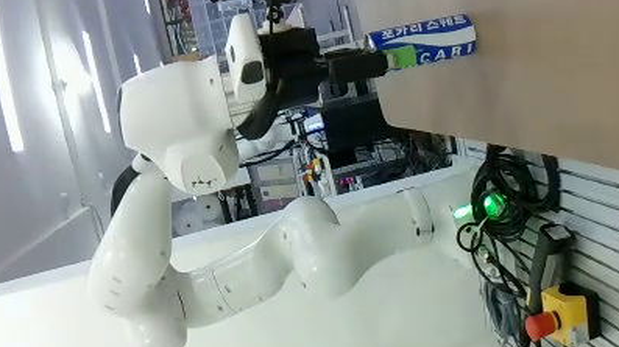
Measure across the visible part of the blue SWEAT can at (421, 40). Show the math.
Real size ≈ 5.0 cm
Edges: (418, 21), (426, 63)
Size in the image = √((426 - 418)² + (63 - 21)²) = 43 px
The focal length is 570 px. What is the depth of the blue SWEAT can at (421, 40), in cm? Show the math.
Distance = focal length · real size / size in the image = 570 · 5.0 / 43 = 66.3 cm
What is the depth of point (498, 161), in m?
0.898
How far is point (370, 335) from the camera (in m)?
2.103
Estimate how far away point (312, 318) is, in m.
2.068
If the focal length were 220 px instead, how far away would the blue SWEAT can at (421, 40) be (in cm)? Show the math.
Distance = focal length · real size / size in the image = 220 · 5.0 / 43 = 25.6 cm
